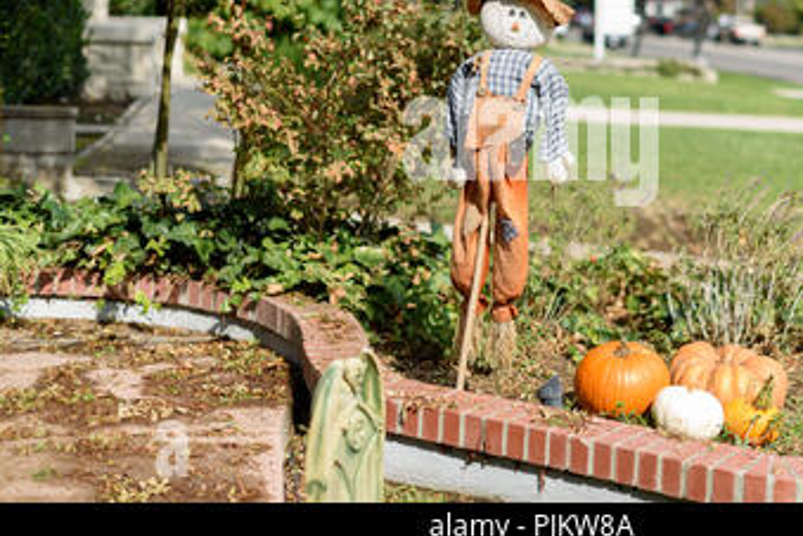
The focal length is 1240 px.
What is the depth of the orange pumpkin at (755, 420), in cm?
446.9
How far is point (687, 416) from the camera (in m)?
4.293
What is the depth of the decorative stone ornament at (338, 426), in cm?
312.1
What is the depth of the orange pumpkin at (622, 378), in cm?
459.4
